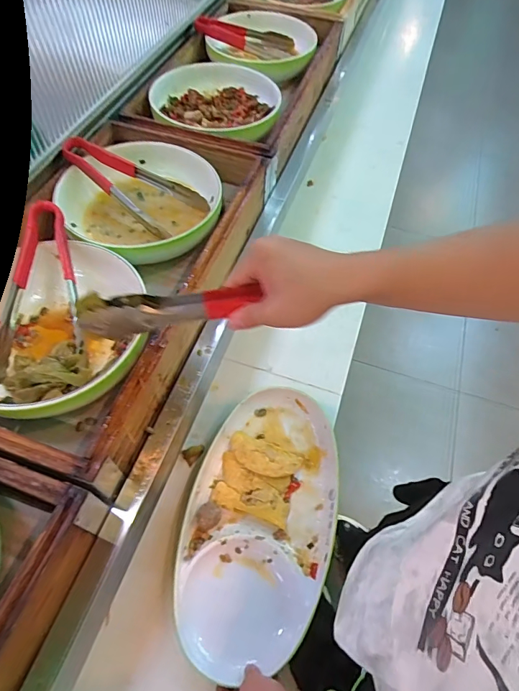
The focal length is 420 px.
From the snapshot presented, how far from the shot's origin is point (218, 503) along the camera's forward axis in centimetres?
56.7

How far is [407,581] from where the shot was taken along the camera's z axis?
336 mm

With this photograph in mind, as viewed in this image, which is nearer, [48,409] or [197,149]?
[48,409]

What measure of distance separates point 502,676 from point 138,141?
782mm

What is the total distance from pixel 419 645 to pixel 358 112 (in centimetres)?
124.9

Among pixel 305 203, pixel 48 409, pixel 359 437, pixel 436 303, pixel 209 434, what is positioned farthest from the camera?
pixel 359 437

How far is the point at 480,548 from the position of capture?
0.962 feet

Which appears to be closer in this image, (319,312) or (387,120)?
(319,312)

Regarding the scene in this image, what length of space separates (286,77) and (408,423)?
1.14 m

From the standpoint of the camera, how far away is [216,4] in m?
0.94

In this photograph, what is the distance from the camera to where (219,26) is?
0.87 metres

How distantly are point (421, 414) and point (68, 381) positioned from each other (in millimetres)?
1311

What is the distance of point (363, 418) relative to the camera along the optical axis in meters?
1.49

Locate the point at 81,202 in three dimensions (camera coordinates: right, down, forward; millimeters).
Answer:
(-280, -226, 659)

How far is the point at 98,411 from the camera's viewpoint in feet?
1.69

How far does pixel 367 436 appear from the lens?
145.5 centimetres

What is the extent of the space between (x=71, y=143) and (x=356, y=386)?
1189 mm

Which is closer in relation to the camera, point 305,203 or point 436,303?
point 436,303

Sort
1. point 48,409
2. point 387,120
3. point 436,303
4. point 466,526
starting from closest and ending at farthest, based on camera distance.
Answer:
1. point 466,526
2. point 436,303
3. point 48,409
4. point 387,120

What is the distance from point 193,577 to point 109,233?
1.637 ft

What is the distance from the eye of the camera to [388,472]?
1.36 meters

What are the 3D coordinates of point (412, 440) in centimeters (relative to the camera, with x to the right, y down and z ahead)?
(53.6, 33.3, 146.4)

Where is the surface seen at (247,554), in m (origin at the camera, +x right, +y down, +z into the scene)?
(-0.015, 0.274, 0.547)
